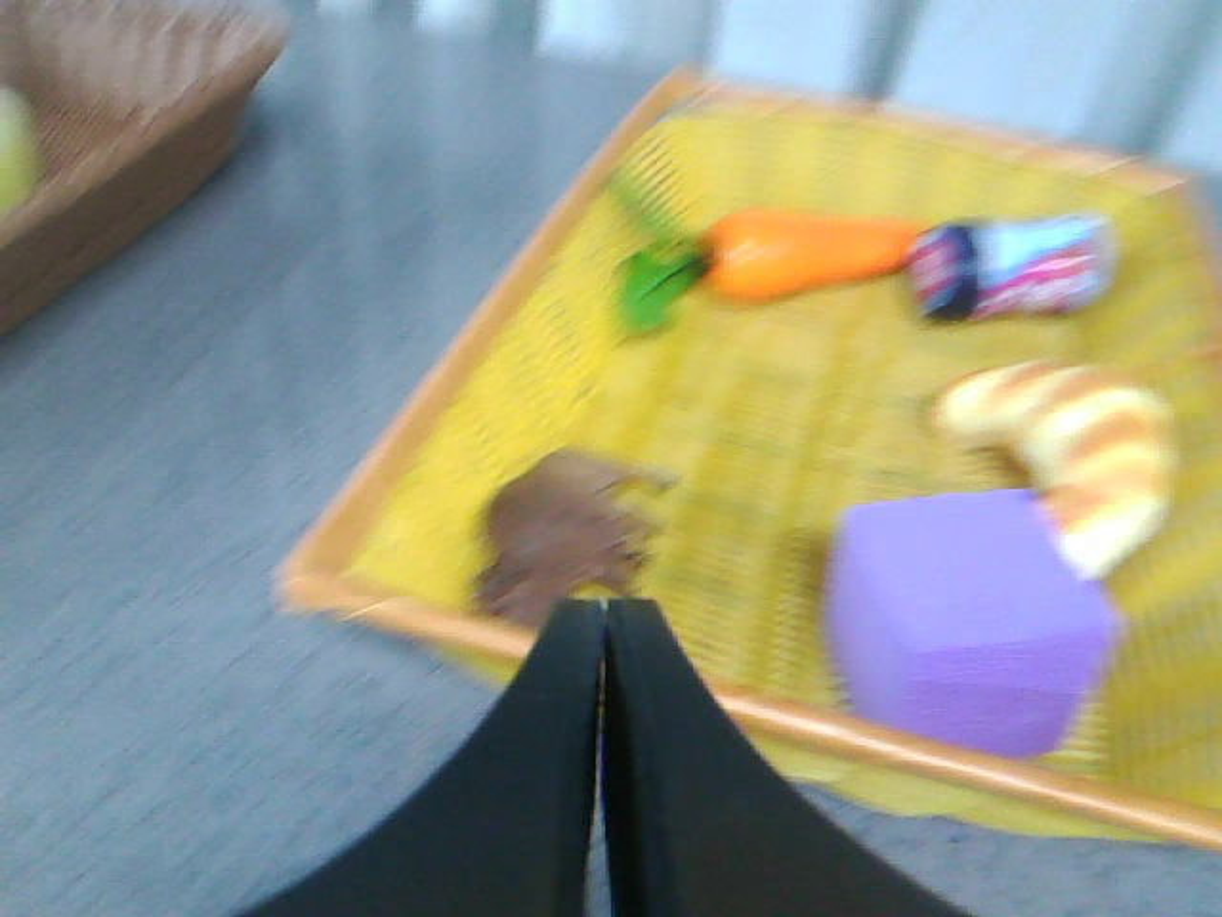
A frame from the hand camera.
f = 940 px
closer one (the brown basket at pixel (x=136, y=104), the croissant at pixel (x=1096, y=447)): croissant
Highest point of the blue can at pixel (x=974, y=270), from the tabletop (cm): 4.0
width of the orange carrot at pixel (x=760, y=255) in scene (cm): 3.6
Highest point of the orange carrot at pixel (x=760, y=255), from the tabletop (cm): 3.8
